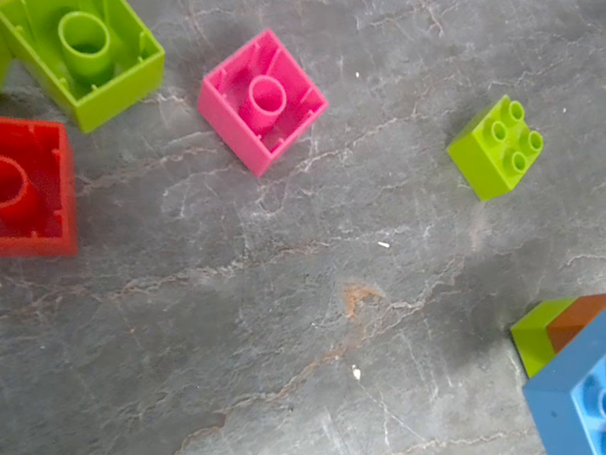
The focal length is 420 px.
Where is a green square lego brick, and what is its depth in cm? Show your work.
Pixel: (495, 149)
Edges: (462, 174), (529, 128)
Size in the image = sqrt((529 - 462)^2 + (174 - 128)^2) = 81 px
Physical size ≈ 3.7 cm
Depth = focal length * physical size / size in the image = 420 * 3.7 / 81 = 19.2 cm
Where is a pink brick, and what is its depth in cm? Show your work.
Pixel: (262, 102)
Edges: (220, 136), (301, 68)
Size in the image = sqrt((301 - 220)^2 + (136 - 68)^2) = 106 px
Physical size ≈ 3.6 cm
Depth = focal length * physical size / size in the image = 420 * 3.6 / 106 = 14.3 cm
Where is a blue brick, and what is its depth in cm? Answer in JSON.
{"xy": [600, 393], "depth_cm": 13.7}
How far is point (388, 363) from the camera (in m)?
0.18
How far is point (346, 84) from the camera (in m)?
0.18
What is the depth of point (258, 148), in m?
0.14
